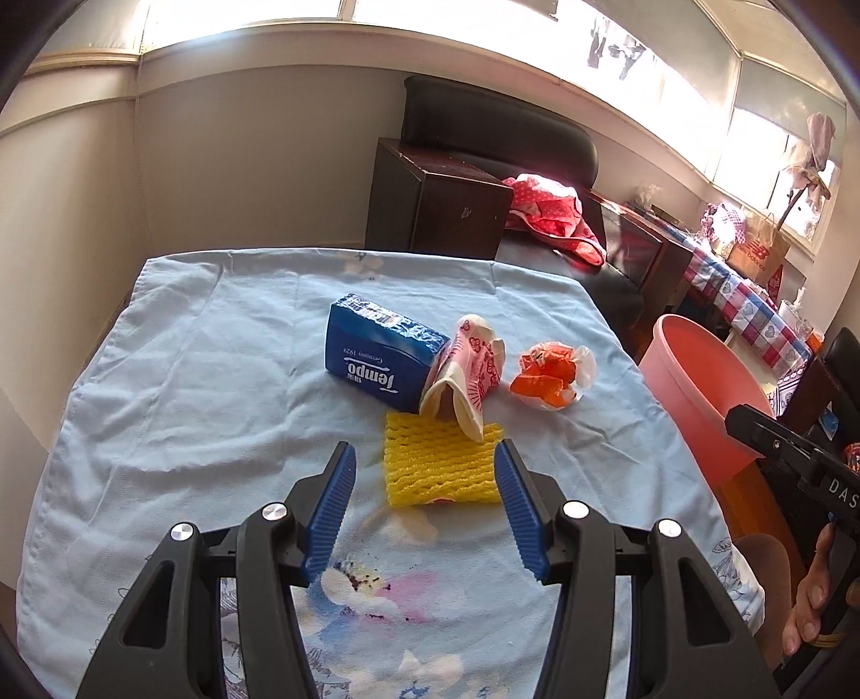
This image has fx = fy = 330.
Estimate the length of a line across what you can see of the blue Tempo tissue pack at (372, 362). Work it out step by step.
Actual span: about 5.4 cm
Opposite edges: (361, 389), (395, 313)
Span in pixels = sqrt((395 - 361)^2 + (389 - 313)^2) = 83 px
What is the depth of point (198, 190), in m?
0.88
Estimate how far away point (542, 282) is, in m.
0.37
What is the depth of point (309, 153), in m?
0.94
